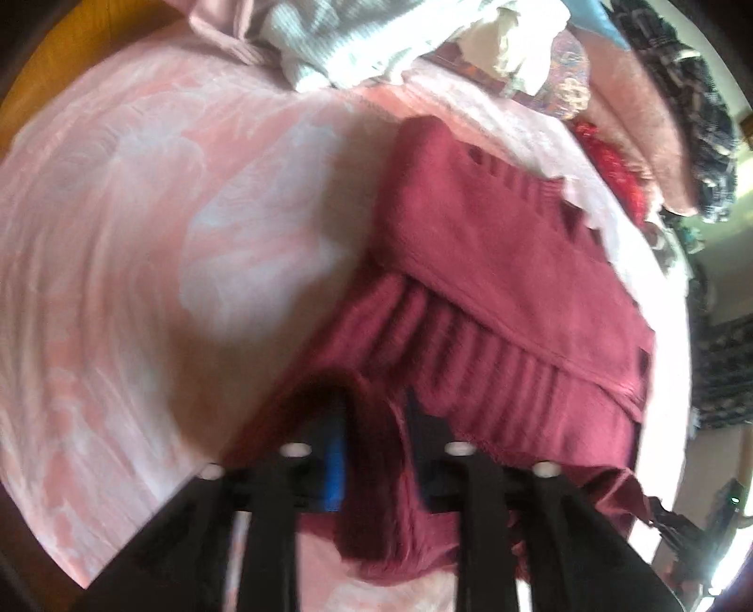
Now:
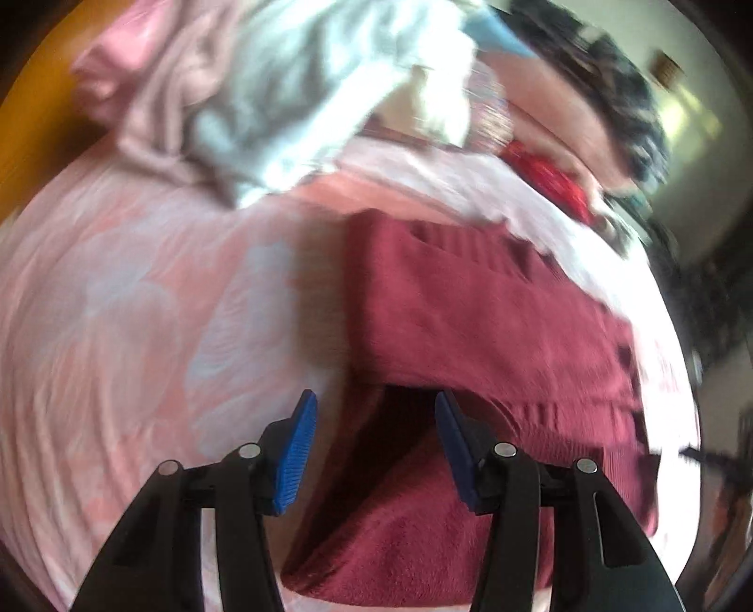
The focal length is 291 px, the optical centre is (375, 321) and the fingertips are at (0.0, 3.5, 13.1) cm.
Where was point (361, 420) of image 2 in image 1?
[363, 304]
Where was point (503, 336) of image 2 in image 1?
[535, 279]
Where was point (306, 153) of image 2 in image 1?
[376, 52]
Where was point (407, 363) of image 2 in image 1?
[430, 258]
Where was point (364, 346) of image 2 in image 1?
[388, 228]
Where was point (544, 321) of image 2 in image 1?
[578, 286]
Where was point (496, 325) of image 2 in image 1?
[531, 265]
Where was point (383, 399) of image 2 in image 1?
[393, 291]
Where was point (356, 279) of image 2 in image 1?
[399, 168]
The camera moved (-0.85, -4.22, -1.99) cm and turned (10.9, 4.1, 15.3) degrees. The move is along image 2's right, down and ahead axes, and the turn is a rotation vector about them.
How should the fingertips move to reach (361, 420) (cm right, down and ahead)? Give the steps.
Match in image 1: (363, 304)
Lens distortion: too large to triangulate
Depth by eye ≈ 20.5 cm
Right of the camera ≈ -1.0 cm
Down from the camera ≈ 7.3 cm
Offset = (right, down, depth) − fingertips = (-1.0, 7.3, 20.5) − (0.0, 3.5, 13.1) = (-1.0, 3.8, 7.4) cm
Between the fingers? no
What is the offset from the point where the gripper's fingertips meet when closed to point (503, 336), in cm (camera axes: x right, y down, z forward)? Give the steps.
Match in image 1: (535, 279)
Lens distortion: too large to triangulate
Depth by eye ≈ 27.3 cm
Right of the camera ≈ 12.9 cm
Down from the camera ≈ 1.6 cm
Offset = (right, down, depth) − fingertips = (12.9, 1.6, 27.3) − (0.0, 3.5, 13.1) = (12.9, -1.9, 14.2) cm
Between the fingers? no
